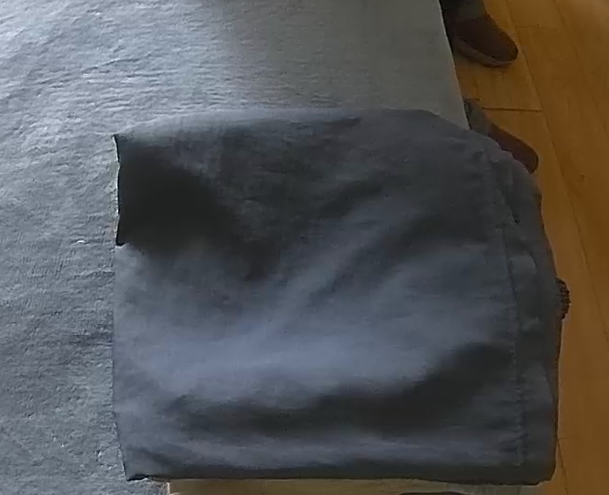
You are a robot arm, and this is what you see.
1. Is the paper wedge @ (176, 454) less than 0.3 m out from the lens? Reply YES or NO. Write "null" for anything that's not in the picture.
null
